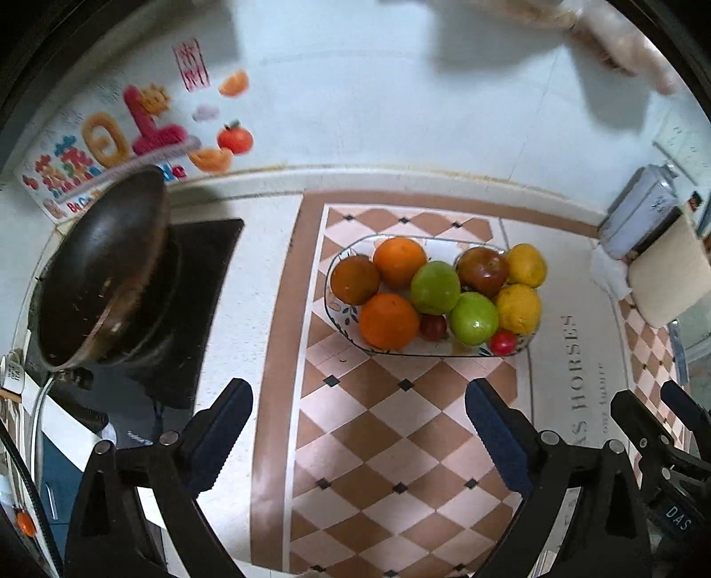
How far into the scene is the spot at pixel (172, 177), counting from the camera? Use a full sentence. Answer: The range from the camera to the spot at pixel (172, 177) is 388 millimeters.
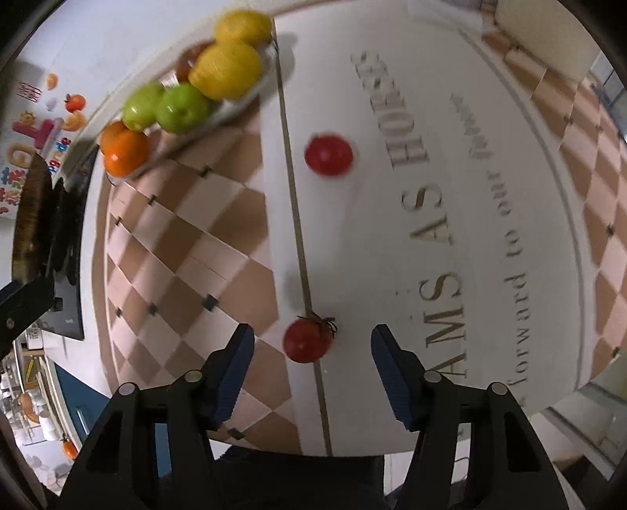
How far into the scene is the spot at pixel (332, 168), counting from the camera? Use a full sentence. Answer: The range from the camera to the spot at pixel (332, 168) is 145 millimeters.
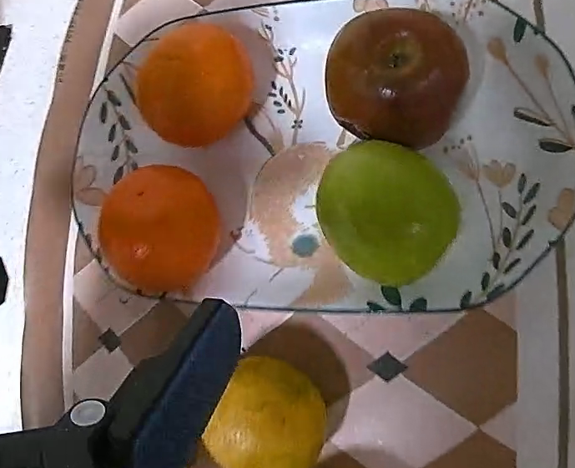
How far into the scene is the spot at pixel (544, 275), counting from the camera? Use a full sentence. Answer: The range from the camera to the spot at pixel (544, 275) is 217 millimeters.
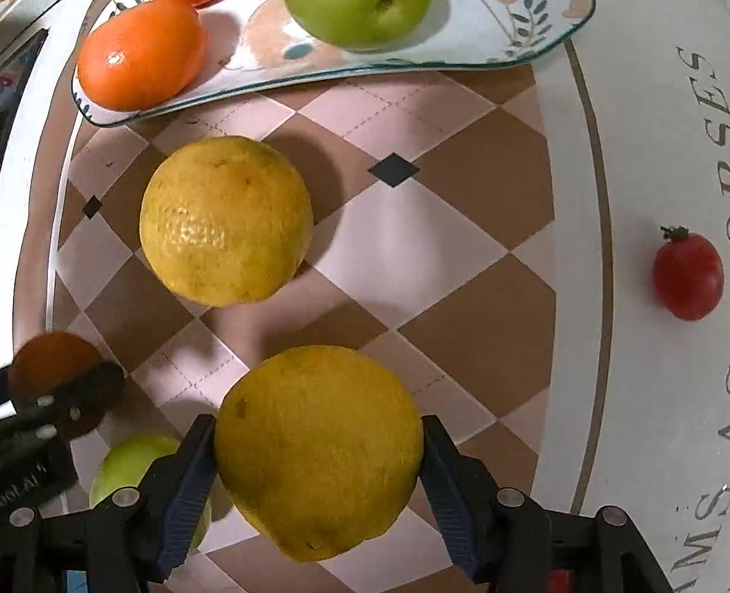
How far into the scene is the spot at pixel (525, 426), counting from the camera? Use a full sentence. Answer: The range from the camera to the spot at pixel (525, 426) is 124 millimeters.
